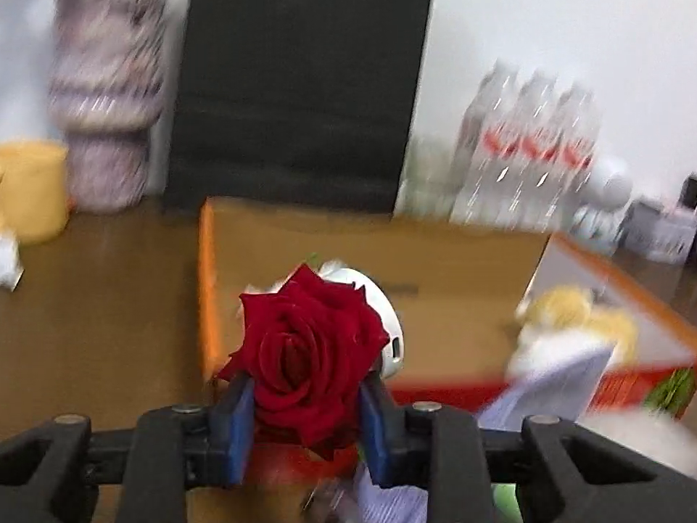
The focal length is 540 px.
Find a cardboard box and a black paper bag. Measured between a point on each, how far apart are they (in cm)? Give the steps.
Cardboard box: pixel (454, 283), depth: about 49.2 cm
Black paper bag: pixel (304, 44), depth: about 53.5 cm
Offset across the image: about 28.1 cm
Depth offset = 53.5 - 49.2 = 4.3 cm
Straight-line distance = sqrt(offset across the image^2 + depth offset^2) = sqrt(28.1^2 + 4.3^2) = 28.4 cm
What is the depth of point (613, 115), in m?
0.717
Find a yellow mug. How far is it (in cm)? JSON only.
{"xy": [14, 192], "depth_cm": 45.0}
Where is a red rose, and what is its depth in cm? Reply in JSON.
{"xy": [312, 339], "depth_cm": 14.1}
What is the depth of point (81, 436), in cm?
9.0
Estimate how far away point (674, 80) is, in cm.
70.2
